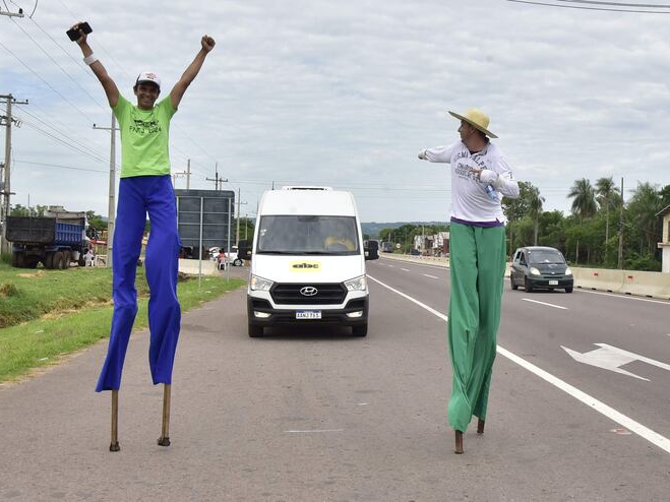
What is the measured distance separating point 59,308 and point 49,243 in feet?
64.2

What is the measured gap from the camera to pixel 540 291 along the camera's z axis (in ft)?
92.9

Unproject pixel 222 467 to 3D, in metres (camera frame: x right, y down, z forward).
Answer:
(-0.67, 1.29, 4.74)

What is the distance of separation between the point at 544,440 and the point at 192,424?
255cm

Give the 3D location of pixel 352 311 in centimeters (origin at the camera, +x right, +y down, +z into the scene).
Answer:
(26, 92, 1212)

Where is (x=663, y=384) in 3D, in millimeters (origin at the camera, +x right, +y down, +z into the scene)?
(3288, 1339, 8069)

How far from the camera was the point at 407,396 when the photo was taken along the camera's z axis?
7261 mm

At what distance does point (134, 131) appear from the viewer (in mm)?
5164

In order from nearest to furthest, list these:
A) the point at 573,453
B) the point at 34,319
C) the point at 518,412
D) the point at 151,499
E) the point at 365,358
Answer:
the point at 151,499 → the point at 573,453 → the point at 518,412 → the point at 365,358 → the point at 34,319

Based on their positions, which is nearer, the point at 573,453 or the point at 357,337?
the point at 573,453

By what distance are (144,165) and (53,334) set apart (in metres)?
8.36

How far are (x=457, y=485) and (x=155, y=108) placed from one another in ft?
9.88

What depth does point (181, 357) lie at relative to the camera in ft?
33.0

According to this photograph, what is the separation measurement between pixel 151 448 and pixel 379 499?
5.77 ft

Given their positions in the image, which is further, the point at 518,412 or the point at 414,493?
the point at 518,412

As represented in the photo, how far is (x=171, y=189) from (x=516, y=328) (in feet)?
32.5

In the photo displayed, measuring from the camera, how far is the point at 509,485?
443 centimetres

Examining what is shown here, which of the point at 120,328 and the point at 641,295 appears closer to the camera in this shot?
the point at 120,328

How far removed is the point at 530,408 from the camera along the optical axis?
670cm

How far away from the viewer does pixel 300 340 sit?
12056 millimetres

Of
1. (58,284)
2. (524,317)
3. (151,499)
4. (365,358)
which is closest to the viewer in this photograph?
(151,499)

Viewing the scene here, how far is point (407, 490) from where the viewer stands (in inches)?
171

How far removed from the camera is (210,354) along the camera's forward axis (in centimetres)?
1043
